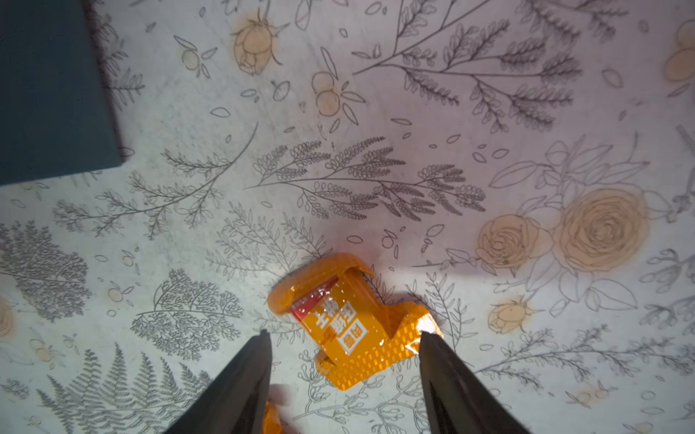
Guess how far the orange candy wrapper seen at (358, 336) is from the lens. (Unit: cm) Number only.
12.1
